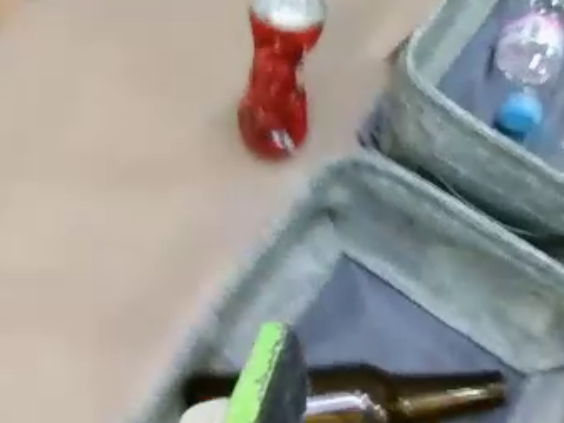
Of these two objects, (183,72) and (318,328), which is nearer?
(318,328)

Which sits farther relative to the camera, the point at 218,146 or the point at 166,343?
the point at 218,146

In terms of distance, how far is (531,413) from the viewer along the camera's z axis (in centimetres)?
36.2

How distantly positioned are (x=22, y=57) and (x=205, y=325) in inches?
12.61

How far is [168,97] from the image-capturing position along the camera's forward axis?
0.478 metres

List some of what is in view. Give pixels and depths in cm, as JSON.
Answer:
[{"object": "red can", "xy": [278, 72], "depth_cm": 38.2}]

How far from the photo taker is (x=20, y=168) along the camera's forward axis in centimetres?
45.1

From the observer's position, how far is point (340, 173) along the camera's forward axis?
1.193 feet

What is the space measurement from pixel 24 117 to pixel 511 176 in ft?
1.234

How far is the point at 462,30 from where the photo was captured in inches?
19.46

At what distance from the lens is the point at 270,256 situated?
1.131ft

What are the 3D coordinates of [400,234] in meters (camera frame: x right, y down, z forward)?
(0.077, 0.016, 0.392)

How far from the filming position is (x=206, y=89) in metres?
0.482

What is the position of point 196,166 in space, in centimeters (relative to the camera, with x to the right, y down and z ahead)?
(-6.5, -3.3, 45.4)

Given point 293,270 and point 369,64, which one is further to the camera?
point 369,64

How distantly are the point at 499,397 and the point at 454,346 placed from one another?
5.2cm

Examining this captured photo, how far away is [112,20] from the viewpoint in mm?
509

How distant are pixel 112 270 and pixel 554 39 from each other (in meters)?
0.386
